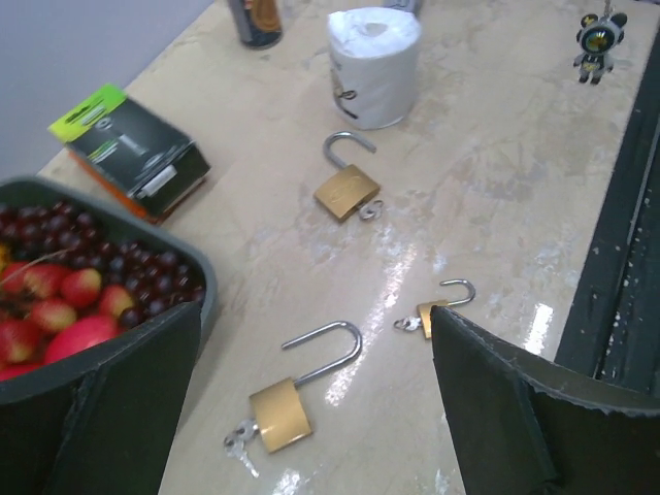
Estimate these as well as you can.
For my depth test, please say which of the spot at (271, 455) and the spot at (107, 245) is the farther object. -> The spot at (107, 245).
how much farther is the spot at (186, 159) compared to the spot at (349, 398)
No need to be exact. Don't use digits. -> Seventy-four millimetres.
Looking at this photo, what's the depth of the spot at (592, 249)? No need to be exact. Don't use digits. -> Four hundred forty millimetres.
Can you tell how far the spot at (206, 342) is from the camera? No need to be exact. Don't use digits. -> Four hundred thirty millimetres.
